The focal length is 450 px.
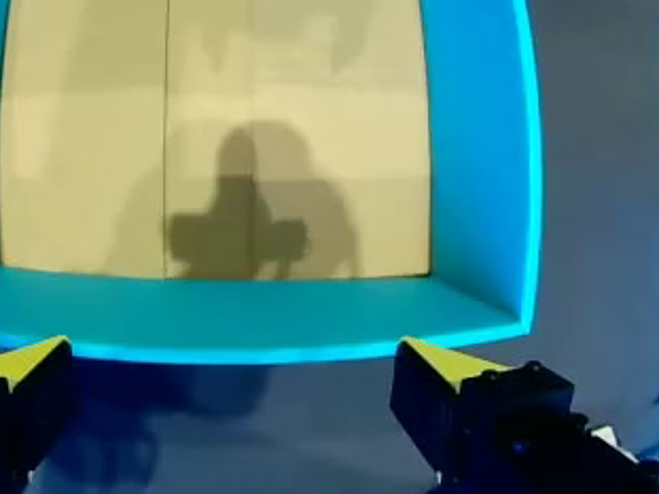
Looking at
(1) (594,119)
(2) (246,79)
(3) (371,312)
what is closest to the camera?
(3) (371,312)

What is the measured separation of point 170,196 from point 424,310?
0.655ft

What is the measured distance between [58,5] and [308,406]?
1.307 ft

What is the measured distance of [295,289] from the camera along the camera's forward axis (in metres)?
0.32

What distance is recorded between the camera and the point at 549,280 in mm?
411

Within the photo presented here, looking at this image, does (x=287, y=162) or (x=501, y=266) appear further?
(x=287, y=162)

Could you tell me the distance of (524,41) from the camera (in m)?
0.22

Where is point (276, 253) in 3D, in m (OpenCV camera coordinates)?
(-0.040, 0.005, 0.342)

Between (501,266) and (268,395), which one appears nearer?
(501,266)

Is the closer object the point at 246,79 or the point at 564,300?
the point at 246,79

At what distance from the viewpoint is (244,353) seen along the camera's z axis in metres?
0.21

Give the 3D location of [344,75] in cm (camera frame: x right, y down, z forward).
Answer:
(1.5, -13.2, 33.2)

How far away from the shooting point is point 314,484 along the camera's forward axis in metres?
0.39

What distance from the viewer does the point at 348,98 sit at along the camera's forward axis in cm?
33.6

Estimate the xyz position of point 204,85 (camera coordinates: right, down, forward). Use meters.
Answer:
(-0.092, -0.121, 0.312)

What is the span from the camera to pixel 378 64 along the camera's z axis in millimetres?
337

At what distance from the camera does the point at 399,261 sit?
365 mm

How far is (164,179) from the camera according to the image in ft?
1.04

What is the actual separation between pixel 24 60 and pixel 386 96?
29.8 cm

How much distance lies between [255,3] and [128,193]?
0.591 ft

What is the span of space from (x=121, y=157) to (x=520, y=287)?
289 mm

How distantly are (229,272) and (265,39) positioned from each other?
7.18 inches

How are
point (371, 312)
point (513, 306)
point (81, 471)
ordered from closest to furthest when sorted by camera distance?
point (513, 306) < point (371, 312) < point (81, 471)
